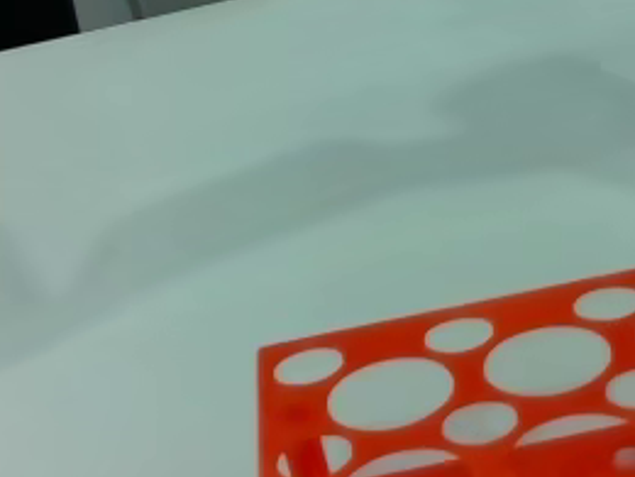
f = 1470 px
Operator: What's the camera's distance to the desk seen at (152, 289)? A rough figure will do.
Robot: 53 cm from the camera.
Operator: What distance separates the point at (553, 57) from the camera? A rough figure will do.
Robot: That's 63 cm.
Operator: Need depth of the point at (221, 245) from the camera. A rough figure will do.
Robot: 55 cm from the camera.
Operator: The desk seen at (152, 289) is how far from the point at (553, 57)? A rough figure will do.
Robot: Best guess: 21 cm.
Operator: Tell me how far it is between the point at (602, 243) and the point at (316, 346). A rough figure will do.
Robot: Estimated: 16 cm.
